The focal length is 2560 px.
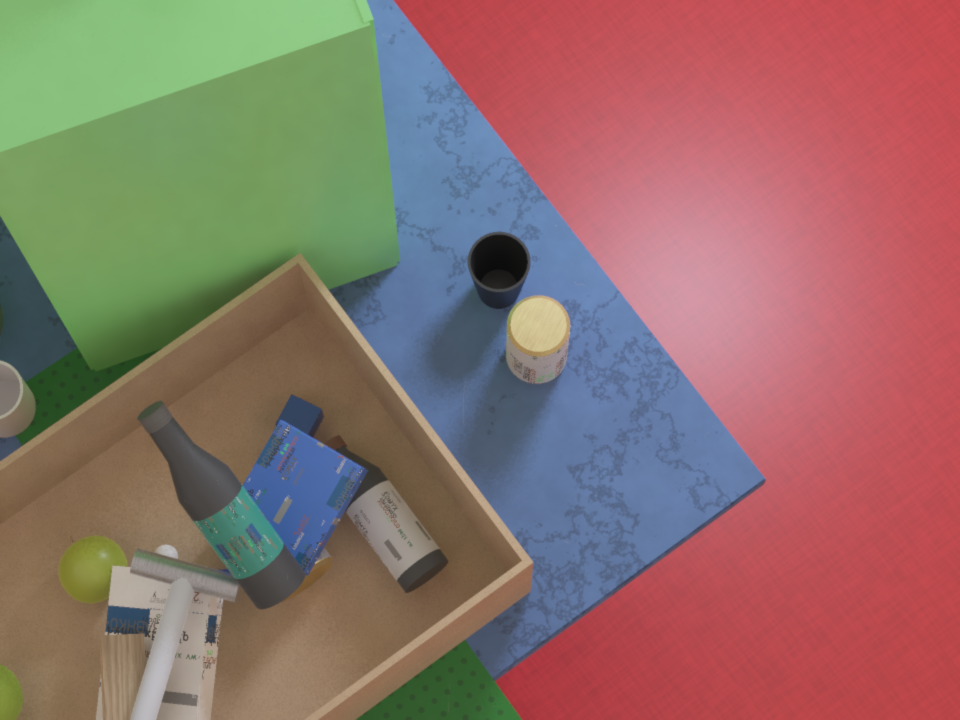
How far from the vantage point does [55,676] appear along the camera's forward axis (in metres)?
2.684

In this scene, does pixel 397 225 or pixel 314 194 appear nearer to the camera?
pixel 314 194

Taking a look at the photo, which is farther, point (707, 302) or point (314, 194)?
point (707, 302)

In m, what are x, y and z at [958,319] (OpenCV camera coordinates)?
(0.637, -0.054, 3.409)

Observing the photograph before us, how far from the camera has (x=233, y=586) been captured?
8.431ft

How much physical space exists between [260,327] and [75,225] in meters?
0.428

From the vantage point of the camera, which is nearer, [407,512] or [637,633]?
[407,512]

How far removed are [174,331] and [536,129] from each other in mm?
891

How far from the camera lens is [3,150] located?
2112mm

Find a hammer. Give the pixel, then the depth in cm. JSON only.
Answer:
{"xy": [172, 617], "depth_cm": 256.2}

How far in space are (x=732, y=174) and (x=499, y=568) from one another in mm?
942

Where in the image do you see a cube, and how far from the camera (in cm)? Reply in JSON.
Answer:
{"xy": [302, 415], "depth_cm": 271.8}

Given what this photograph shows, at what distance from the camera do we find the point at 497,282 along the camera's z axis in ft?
9.161

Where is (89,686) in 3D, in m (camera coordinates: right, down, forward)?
(-0.409, 0.342, 2.681)

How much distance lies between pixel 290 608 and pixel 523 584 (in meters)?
0.256

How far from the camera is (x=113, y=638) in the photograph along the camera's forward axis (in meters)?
2.578

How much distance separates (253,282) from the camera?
2676mm

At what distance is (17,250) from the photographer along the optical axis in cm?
280.7

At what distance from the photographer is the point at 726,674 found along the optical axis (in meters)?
3.288
